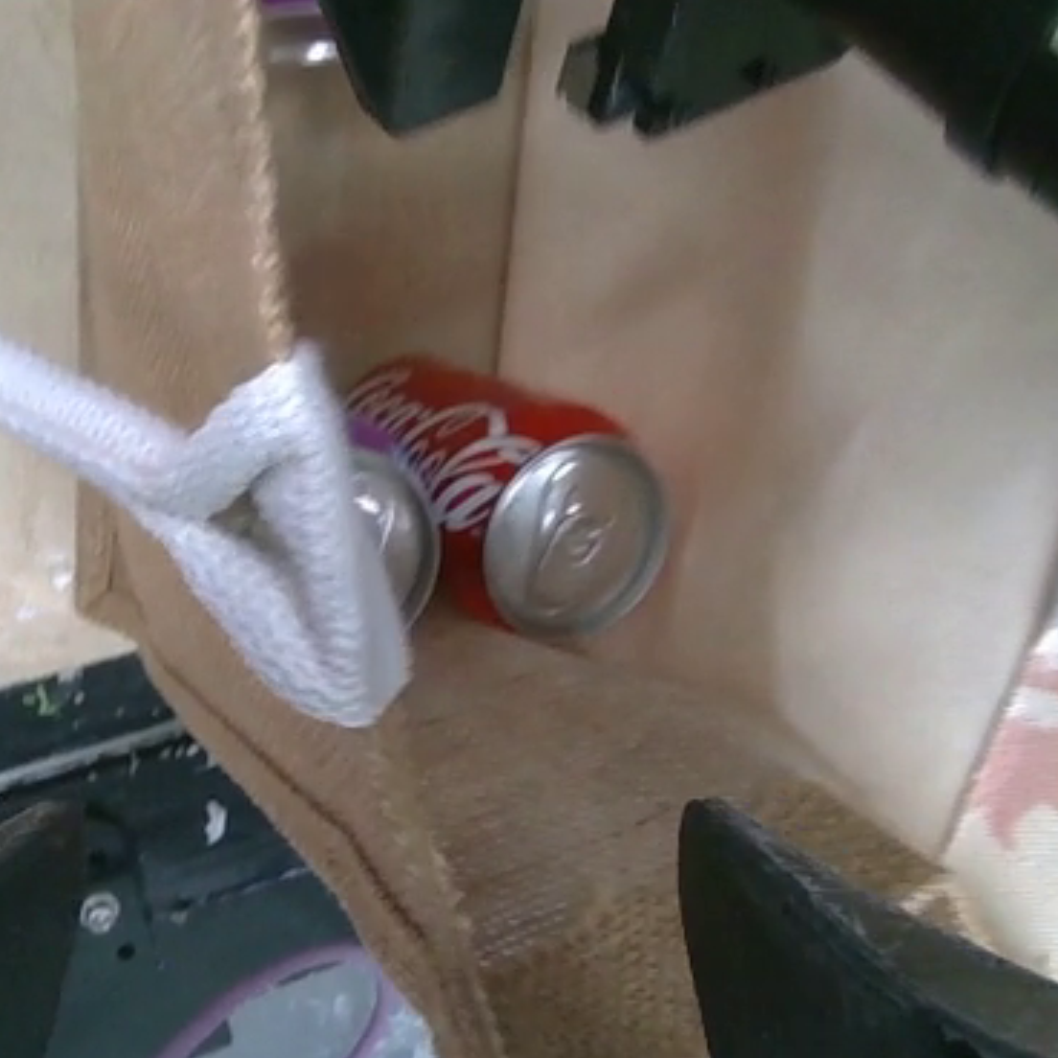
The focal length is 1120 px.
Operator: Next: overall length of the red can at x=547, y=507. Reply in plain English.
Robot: It's about 8.3 cm long.
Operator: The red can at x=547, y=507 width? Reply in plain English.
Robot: Close to 5.1 cm.
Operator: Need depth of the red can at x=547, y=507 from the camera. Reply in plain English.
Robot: Somewhere near 28.0 cm.
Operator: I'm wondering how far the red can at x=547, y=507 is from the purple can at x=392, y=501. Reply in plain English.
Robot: About 4.1 cm, straight-line.
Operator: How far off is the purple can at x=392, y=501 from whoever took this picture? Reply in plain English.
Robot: 26.4 cm, roughly.
